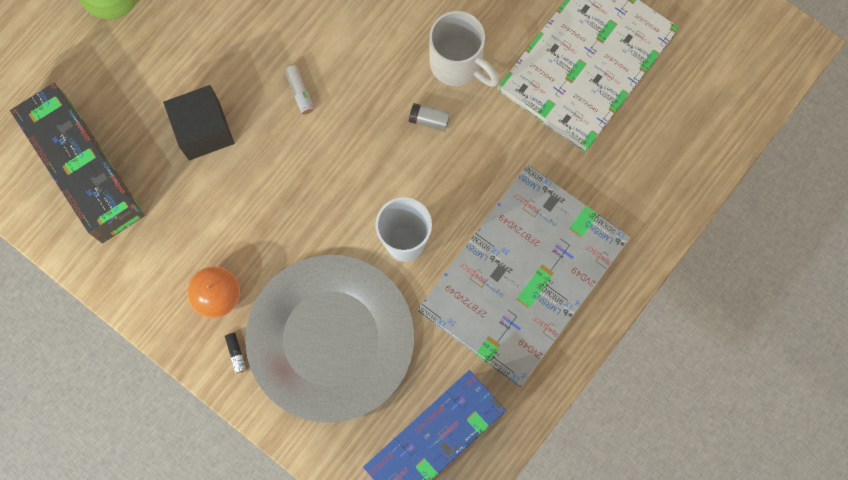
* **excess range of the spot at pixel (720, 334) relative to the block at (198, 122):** 2.6 ft.
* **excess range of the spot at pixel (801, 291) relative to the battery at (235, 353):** 2.7 ft.
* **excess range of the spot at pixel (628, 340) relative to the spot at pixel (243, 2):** 2.2 ft.
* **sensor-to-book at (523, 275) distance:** 4.9 ft.
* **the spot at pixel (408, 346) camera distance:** 4.8 ft.
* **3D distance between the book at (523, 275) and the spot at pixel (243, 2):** 1.8 ft.
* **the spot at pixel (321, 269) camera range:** 4.9 ft.
